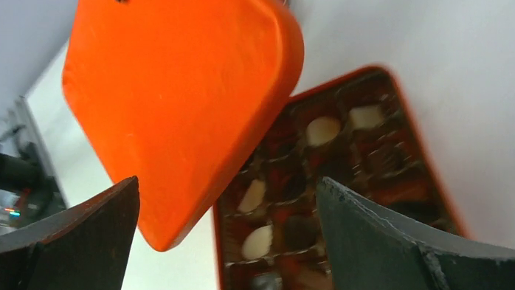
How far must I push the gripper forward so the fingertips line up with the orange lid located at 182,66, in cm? 6.0
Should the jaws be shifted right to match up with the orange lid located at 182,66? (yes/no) no
